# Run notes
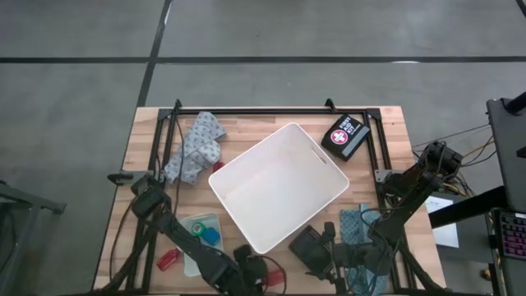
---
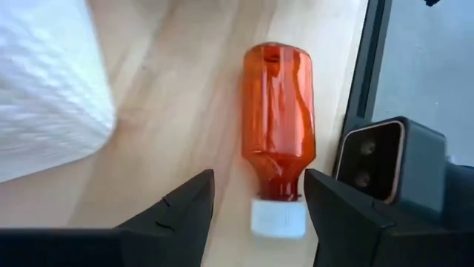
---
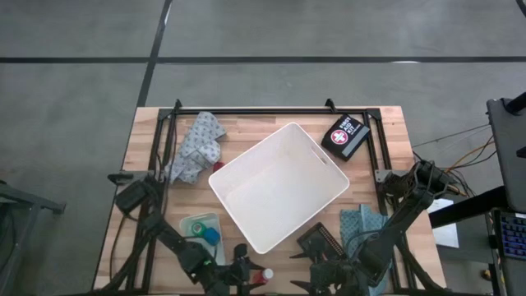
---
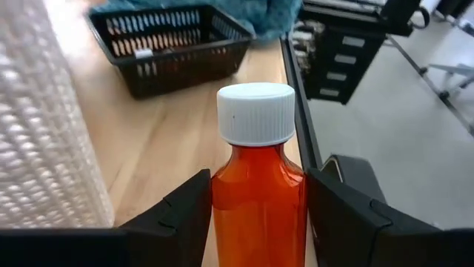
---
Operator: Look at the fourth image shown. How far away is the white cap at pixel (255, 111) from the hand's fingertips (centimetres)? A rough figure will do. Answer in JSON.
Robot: {"result_cm": 4}
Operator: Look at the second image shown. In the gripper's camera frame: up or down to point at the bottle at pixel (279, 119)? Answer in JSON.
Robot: {"result": "up"}
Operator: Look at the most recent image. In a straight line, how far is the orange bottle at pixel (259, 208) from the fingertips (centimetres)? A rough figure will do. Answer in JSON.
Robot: {"result_cm": 2}
